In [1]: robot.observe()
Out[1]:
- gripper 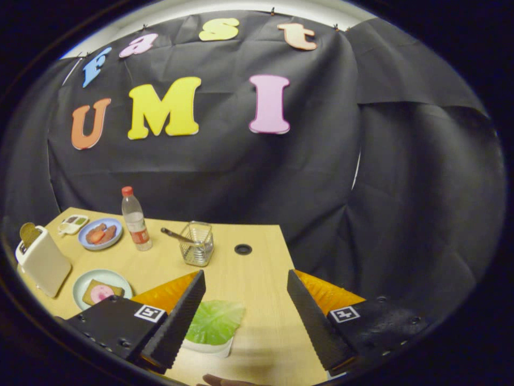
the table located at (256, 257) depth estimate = 465 mm.
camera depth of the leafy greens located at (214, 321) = 234 mm.
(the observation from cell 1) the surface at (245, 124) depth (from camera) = 632 mm.
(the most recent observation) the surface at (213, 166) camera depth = 687 mm.
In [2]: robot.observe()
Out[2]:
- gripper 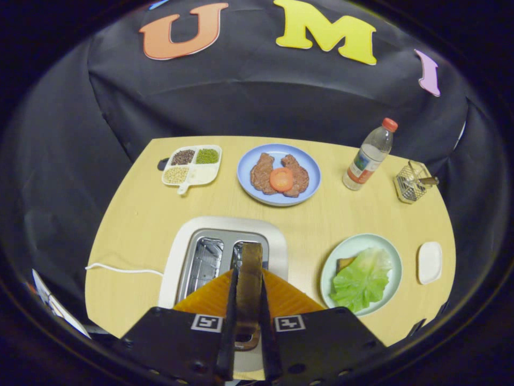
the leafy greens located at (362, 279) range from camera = 237 mm.
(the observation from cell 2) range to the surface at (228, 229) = 170 mm.
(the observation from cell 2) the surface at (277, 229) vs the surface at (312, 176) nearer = The surface at (277, 229).
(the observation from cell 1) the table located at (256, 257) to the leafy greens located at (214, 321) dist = 255 mm.
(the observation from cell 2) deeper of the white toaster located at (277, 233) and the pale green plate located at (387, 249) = The pale green plate.
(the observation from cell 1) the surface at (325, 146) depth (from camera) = 674 mm.
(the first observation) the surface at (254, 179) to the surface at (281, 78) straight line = 520 mm.
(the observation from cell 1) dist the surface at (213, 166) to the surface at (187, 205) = 235 mm.
